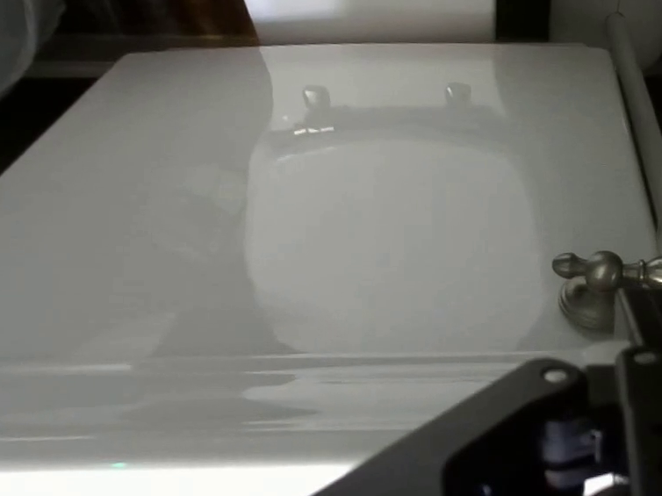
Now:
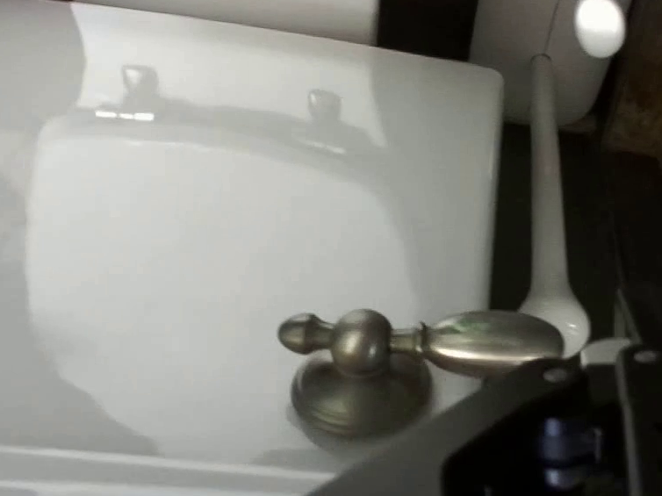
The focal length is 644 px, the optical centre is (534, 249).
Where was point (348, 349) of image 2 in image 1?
[598, 276]
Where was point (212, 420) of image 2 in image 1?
[519, 328]
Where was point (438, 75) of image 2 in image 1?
[559, 60]
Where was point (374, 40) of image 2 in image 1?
[493, 37]
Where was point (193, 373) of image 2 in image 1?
[494, 303]
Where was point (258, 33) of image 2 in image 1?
[410, 47]
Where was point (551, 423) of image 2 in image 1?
on the gripper
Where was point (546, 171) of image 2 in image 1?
[645, 122]
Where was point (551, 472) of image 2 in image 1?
on the gripper
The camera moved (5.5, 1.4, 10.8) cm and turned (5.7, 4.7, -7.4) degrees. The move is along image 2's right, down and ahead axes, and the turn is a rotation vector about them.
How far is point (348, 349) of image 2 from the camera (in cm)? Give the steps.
In image 1: (598, 276)
Lens distortion: small
With the camera's turn undone = (598, 276) rotated by (-5.7, -4.7, 7.4) degrees = (537, 345)
Disparity in x = 537 - 348 = 189 px
Pixels from centre = 537 - 534 = 3 px
Depth = (focal length × move right - pixels from centre × move ahead) / disparity = (644 × 5.5 - 3 × 10.8) / 189 = (3542 - 32.4) / 189 = 3509.6 / 189 = 18.6 cm
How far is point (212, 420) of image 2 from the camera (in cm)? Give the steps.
In image 1: (519, 328)
Lens distortion: small
With the camera's turn undone = (519, 328) rotated by (-5.7, -4.7, 7.4) degrees = (451, 388)
Disparity in x = 451 - 212 = 239 px
Pixels from centre = 451 - 534 = -83 px
Depth = (focal length × move right - pixels from centre × move ahead) / disparity = (644 × 5.5 - (-83) × 10.8) / 239 = (3542 - (-896.4)) / 239 = 4438.4 / 239 = 18.6 cm
